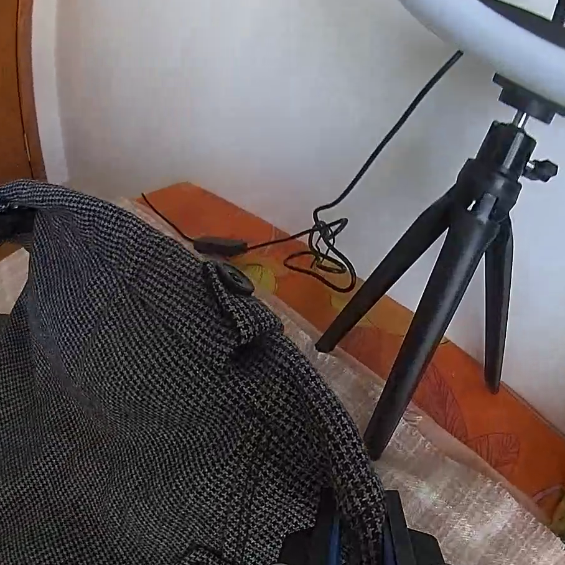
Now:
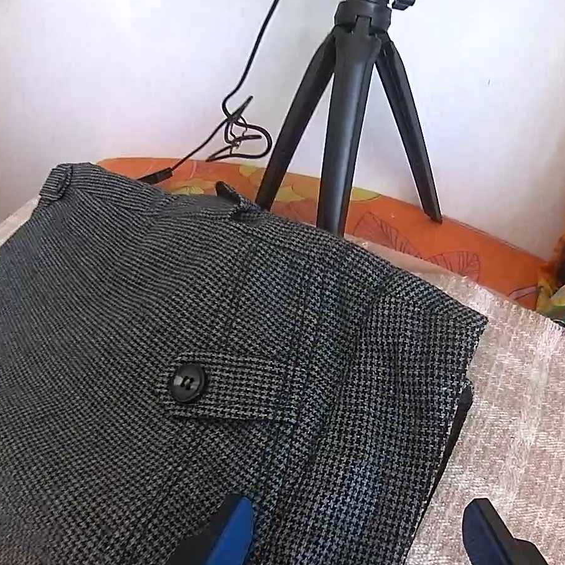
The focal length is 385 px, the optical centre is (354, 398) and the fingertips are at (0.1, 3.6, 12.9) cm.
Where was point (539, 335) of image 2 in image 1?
[545, 550]
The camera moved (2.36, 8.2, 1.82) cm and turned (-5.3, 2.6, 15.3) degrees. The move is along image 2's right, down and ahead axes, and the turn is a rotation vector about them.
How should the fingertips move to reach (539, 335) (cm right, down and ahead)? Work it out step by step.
Same point in image 1: (545, 550)
Lens distortion: too large to triangulate
Depth by eye ≈ 21.0 cm
Right of the camera ≈ 11.1 cm
Down from the camera ≈ -3.8 cm
From the fingertips = (right, down, depth) - fingertips = (11.1, -3.8, 21.0) - (0.1, 3.6, 12.9) = (11.0, -7.4, 8.1) cm
Between the fingers? no
